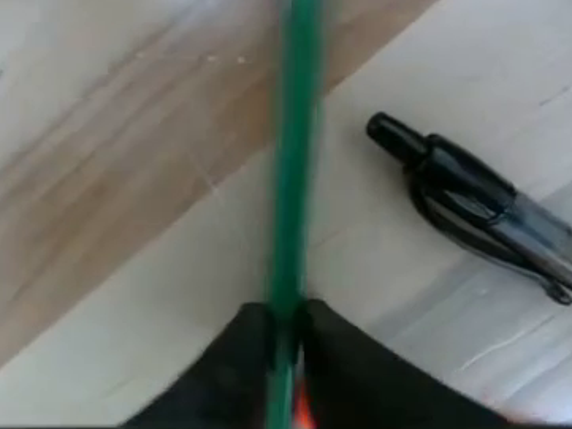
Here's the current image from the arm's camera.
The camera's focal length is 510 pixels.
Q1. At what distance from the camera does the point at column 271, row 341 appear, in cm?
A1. Around 10 cm.

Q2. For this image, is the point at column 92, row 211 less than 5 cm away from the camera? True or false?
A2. False.

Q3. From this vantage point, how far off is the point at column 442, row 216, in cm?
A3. Around 10 cm.

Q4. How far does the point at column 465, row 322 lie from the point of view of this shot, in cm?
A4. Around 10 cm.

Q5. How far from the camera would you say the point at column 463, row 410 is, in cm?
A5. Around 6 cm.

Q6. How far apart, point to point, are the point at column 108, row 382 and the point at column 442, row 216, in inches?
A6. Around 3 in.

